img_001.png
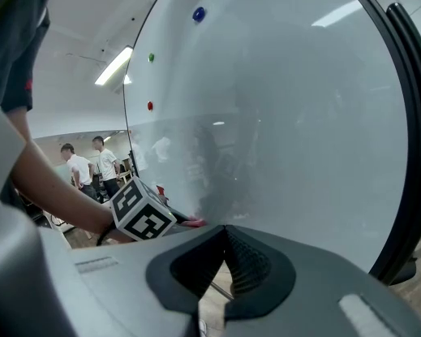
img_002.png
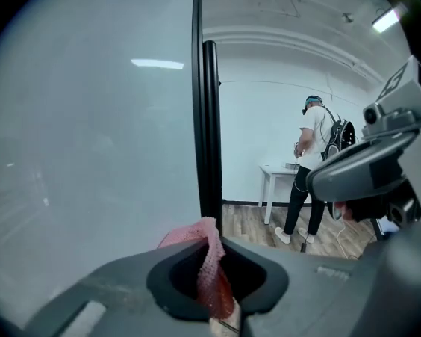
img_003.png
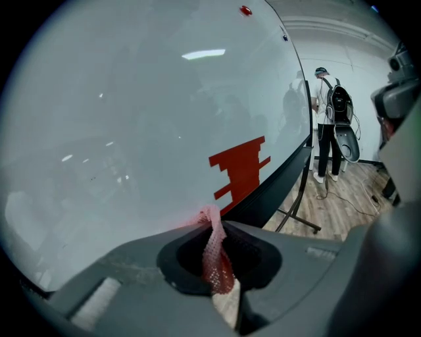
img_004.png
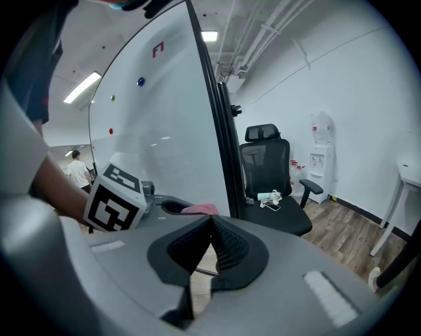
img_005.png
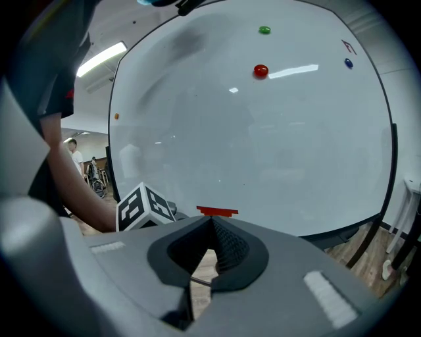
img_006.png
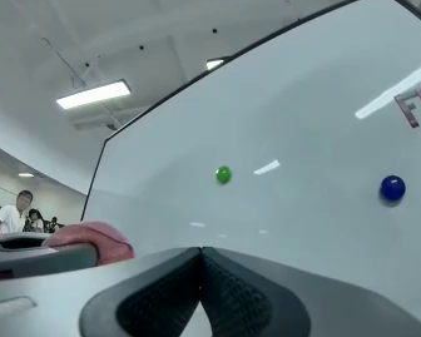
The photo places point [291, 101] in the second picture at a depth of 1443 mm.
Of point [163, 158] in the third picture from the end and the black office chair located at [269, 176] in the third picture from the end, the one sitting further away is the black office chair located at [269, 176] in the third picture from the end.
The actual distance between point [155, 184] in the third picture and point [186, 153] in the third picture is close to 38 mm.
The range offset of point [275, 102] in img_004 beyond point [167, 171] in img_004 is 1483 mm.
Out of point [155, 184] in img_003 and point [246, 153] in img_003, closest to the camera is point [155, 184] in img_003.
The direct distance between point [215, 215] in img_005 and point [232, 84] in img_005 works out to 298 mm.
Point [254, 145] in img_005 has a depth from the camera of 179 mm.
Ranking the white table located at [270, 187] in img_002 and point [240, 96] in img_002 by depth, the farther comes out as point [240, 96] in img_002.
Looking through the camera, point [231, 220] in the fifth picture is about 90 mm away.
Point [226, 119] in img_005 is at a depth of 187 mm.
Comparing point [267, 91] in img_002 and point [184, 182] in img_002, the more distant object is point [267, 91] in img_002.
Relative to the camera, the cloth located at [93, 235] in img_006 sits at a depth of 165 mm.
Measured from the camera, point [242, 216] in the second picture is 1519 mm away.
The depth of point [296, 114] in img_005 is 143 mm.
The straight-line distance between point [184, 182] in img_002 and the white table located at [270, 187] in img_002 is 1462 mm.
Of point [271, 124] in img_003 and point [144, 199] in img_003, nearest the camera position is point [144, 199] in img_003.
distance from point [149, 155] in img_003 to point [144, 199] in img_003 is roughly 39 mm
